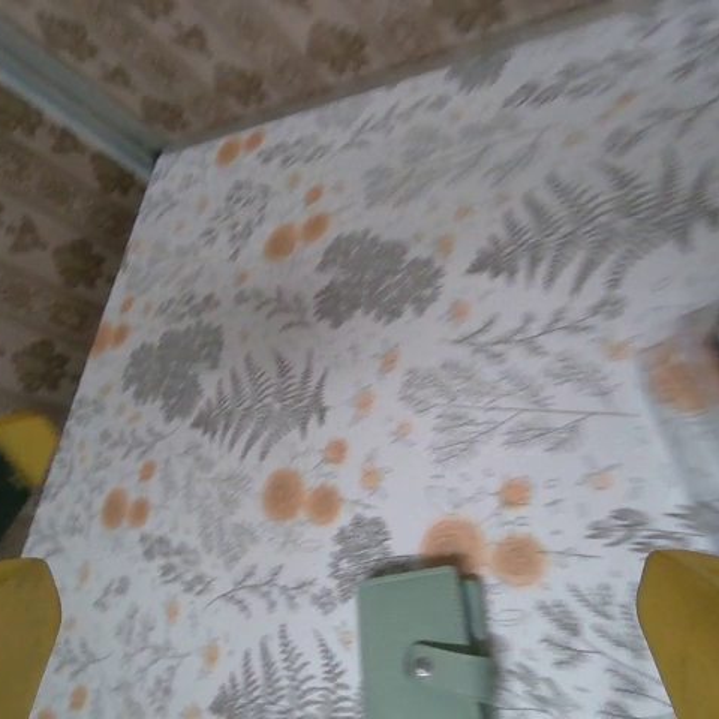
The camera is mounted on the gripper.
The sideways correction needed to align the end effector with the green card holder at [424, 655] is 4.7 centimeters to the right.
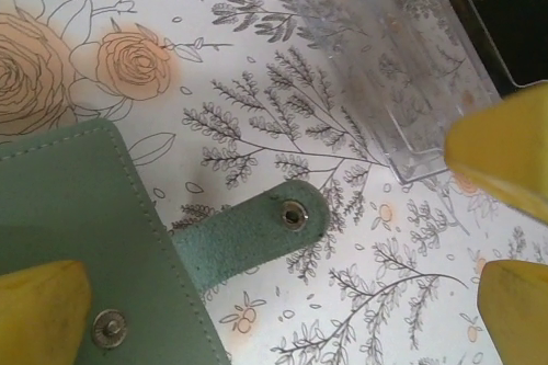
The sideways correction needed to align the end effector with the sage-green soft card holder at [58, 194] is 6.0 centimeters to the left.
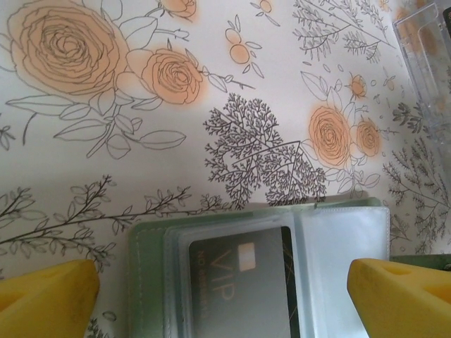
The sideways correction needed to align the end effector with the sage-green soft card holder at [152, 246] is 3.1 centimeters to the left.
